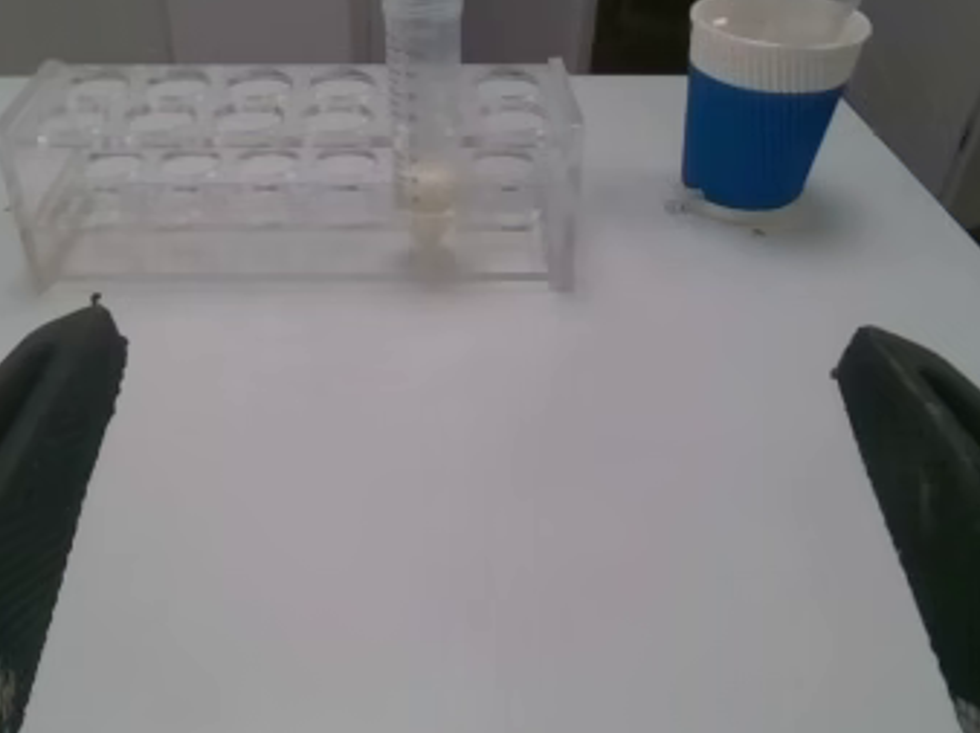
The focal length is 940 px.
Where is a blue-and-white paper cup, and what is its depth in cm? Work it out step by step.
Pixel: (766, 88)
Endpoints: (689, 98), (833, 107)
Span in the image = sqrt((833 - 689)^2 + (107 - 98)^2) = 144 px
Actual span: about 6.3 cm
Distance from the camera = focal length * actual span / span in the image = 940 * 6.3 / 144 = 41.1 cm
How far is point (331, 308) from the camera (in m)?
0.401
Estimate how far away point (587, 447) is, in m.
0.335
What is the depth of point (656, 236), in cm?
44.9
